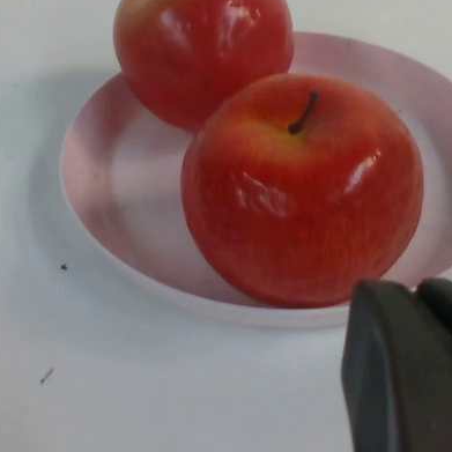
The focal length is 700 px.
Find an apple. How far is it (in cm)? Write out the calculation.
Pixel: (303, 183)
Endpoints: (220, 272), (387, 105)
Size in pixels = sqrt((387 - 220)^2 + (272 - 105)^2) = 236 px
Real size ≈ 8.3 cm
Depth = focal length * real size / size in pixels = 700 * 8.3 / 236 = 24.6 cm
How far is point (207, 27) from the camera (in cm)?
29.4
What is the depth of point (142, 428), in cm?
23.4
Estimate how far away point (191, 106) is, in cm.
31.5
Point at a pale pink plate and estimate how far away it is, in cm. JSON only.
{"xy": [120, 156], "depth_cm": 32.6}
